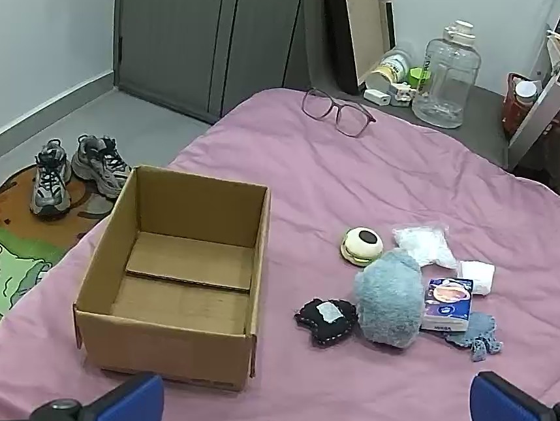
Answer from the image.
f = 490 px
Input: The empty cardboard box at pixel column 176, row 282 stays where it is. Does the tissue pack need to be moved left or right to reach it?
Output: Left.
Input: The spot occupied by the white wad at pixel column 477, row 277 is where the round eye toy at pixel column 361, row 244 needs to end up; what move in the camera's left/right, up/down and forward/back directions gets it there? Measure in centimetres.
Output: 14.5 cm right, then 4.1 cm down, then 1.8 cm back.
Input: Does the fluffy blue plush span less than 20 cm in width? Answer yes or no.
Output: Yes.
